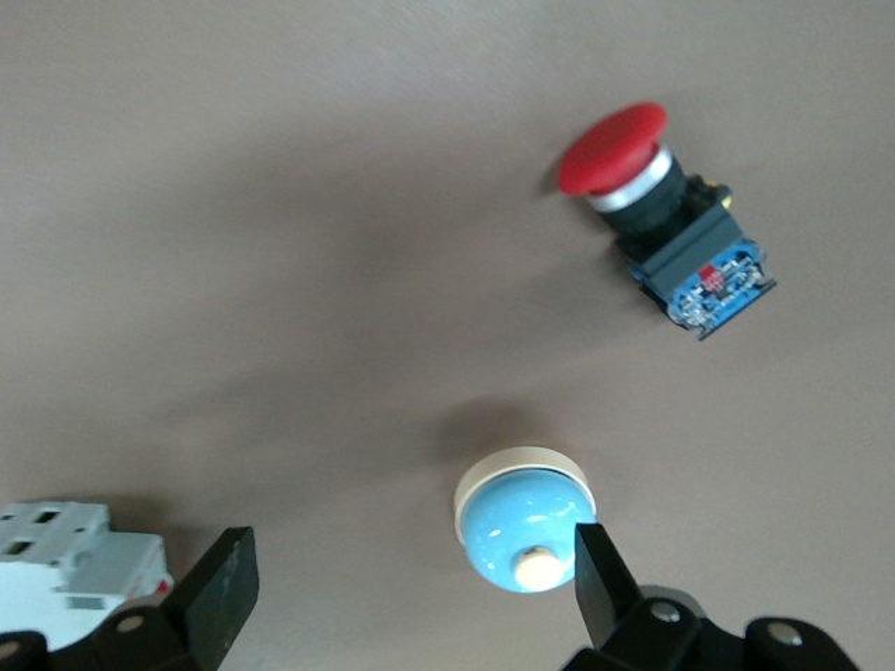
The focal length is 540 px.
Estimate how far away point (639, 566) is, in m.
0.28
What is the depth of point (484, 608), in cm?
28.3
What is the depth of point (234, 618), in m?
0.13
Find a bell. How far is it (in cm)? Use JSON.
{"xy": [523, 529], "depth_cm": 21.9}
